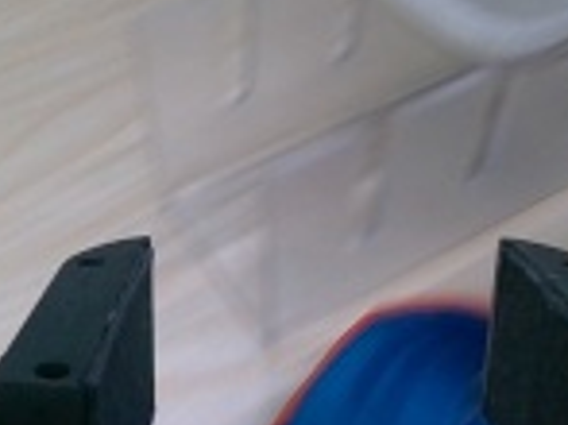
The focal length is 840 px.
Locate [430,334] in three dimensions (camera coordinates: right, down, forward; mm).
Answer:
(32, 27, 184)

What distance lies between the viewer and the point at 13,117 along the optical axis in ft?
0.971

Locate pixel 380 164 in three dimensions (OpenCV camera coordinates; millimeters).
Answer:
(23, -11, 205)

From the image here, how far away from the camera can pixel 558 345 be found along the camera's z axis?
8.7 cm

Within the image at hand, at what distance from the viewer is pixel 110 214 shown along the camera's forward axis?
0.872 ft

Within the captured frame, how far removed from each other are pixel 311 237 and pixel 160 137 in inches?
2.83

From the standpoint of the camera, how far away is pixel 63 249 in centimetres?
25.6

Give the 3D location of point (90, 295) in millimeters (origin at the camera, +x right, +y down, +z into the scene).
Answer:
(-22, 9, 94)

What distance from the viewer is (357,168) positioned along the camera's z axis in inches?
7.87

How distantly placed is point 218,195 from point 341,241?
6.5 cm

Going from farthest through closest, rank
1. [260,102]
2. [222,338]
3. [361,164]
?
1. [260,102]
2. [222,338]
3. [361,164]

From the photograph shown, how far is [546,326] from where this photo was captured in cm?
9.0

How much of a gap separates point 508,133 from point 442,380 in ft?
0.254

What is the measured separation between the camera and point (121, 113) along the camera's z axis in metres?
0.297

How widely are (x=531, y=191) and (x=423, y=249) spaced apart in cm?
4.3

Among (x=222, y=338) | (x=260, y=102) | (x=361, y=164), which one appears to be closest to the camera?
(x=361, y=164)

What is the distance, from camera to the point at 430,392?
183 millimetres

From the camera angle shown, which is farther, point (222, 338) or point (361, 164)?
point (222, 338)

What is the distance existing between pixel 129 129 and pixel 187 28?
2.35 inches

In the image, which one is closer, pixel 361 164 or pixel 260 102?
pixel 361 164

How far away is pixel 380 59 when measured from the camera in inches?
11.34

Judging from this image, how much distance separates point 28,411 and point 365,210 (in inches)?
5.74
